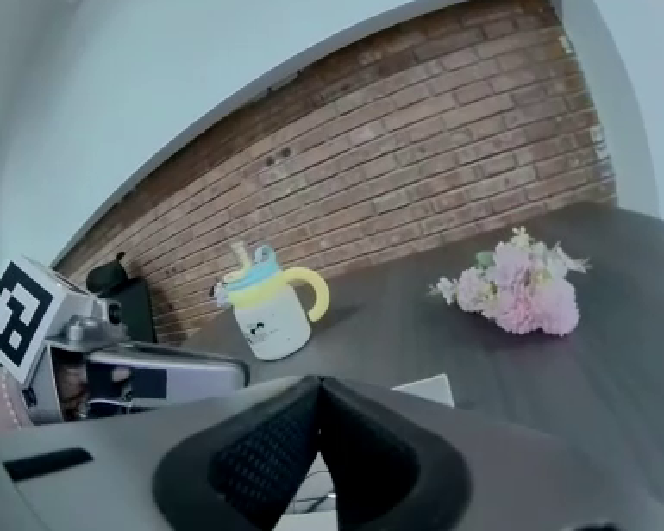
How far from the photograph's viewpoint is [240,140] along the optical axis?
0.884m

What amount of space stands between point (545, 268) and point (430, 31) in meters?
0.830

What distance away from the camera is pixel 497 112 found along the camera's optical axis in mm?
651

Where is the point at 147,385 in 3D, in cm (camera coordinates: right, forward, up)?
(-11.1, 13.1, -7.5)

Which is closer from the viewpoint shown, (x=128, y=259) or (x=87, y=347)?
(x=87, y=347)

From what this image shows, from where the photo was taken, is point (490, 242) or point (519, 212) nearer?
point (490, 242)

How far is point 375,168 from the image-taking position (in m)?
0.806

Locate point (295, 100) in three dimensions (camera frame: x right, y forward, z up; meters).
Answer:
(-0.121, 0.791, 0.565)

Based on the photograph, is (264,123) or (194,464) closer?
(194,464)

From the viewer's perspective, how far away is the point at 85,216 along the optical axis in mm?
1109

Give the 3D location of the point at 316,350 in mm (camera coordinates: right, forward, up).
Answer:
(-25, 428, -144)

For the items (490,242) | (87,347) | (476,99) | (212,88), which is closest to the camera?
(87,347)

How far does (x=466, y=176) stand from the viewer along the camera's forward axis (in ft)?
2.422

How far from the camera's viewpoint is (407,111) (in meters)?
0.723

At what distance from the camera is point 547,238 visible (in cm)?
45.2

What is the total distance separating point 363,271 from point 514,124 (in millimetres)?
657

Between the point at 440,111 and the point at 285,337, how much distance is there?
773 millimetres

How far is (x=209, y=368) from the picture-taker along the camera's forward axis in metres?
0.148

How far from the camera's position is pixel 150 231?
1.148 m

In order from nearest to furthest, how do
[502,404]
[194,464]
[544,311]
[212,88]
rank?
[194,464] → [502,404] → [544,311] → [212,88]

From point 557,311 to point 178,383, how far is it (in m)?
0.337

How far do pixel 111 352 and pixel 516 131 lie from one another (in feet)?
3.261

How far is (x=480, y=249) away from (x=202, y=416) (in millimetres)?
621
